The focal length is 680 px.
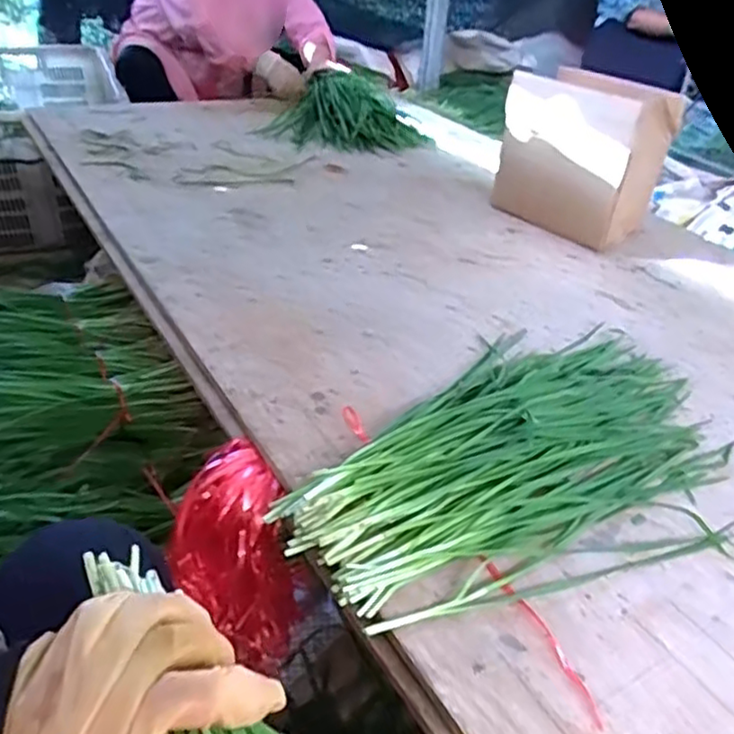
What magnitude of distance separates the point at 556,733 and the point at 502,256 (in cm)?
72.4

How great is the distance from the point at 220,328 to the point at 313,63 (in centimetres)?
111.3

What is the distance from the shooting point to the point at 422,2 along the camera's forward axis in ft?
8.471

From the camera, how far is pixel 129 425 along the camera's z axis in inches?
35.56

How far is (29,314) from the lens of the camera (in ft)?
3.430

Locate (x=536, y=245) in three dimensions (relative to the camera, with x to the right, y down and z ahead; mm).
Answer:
(264, -190, 1057)

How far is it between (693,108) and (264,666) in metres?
2.507

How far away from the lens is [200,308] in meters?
0.800

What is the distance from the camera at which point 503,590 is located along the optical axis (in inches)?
19.94

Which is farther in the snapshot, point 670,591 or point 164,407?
point 164,407

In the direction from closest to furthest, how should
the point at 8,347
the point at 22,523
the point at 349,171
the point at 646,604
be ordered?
the point at 646,604
the point at 22,523
the point at 8,347
the point at 349,171

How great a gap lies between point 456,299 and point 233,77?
45.08 inches

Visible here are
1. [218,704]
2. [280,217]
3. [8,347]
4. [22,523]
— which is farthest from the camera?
[280,217]

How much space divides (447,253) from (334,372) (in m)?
0.374

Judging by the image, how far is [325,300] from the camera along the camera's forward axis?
0.861m

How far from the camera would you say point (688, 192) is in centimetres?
176.0

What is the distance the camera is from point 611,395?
28.07 inches

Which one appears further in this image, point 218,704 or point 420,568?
point 420,568

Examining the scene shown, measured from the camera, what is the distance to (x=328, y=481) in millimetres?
544

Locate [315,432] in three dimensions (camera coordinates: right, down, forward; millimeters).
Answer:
(-49, 62, 645)

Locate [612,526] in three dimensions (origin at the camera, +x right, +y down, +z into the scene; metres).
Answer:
(0.207, 0.135, 0.573)

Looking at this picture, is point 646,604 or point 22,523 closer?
point 646,604

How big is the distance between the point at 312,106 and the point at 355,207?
0.458 metres
